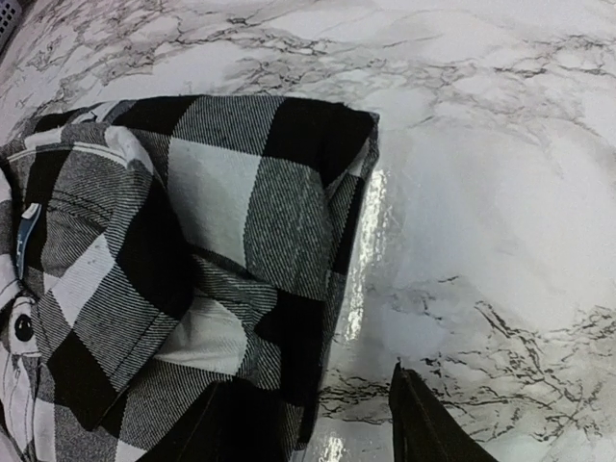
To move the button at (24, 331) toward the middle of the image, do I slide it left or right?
right
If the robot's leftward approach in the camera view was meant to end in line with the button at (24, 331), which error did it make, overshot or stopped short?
stopped short
